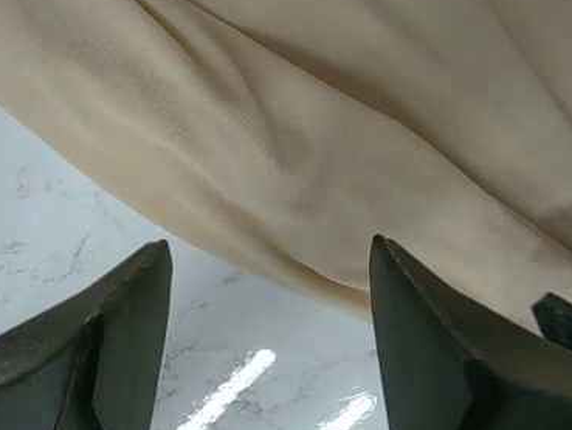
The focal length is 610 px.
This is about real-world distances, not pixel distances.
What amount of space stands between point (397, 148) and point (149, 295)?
0.156 meters

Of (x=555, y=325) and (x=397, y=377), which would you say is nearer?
(x=397, y=377)

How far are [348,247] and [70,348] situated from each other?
0.681 ft

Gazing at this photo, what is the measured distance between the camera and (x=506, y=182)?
0.278 meters

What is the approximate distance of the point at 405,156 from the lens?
256 millimetres

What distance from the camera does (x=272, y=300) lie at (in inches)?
11.99

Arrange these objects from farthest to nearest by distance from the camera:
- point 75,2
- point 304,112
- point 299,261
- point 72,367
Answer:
1. point 299,261
2. point 304,112
3. point 75,2
4. point 72,367

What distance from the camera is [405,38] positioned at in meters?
0.231

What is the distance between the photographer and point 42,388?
0.069 metres

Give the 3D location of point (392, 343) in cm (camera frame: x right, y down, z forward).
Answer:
(2.1, 2.6, 12.4)

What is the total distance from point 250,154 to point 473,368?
0.581 ft

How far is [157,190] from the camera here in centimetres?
25.2

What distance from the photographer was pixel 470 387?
0.247 ft

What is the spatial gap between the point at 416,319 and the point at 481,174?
0.187 meters

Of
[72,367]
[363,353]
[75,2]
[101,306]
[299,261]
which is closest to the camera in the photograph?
[72,367]

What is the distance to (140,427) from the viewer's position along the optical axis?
11.9 cm

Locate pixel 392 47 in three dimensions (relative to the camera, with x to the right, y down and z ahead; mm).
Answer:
(41, -65, 233)

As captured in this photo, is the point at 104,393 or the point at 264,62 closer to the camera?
the point at 104,393

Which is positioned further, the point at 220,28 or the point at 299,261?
the point at 299,261

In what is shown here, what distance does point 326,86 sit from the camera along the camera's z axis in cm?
23.3

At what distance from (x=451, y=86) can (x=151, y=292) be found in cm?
16.8

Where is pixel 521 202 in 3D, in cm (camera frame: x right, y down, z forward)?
(11.0, -0.6, 28.6)
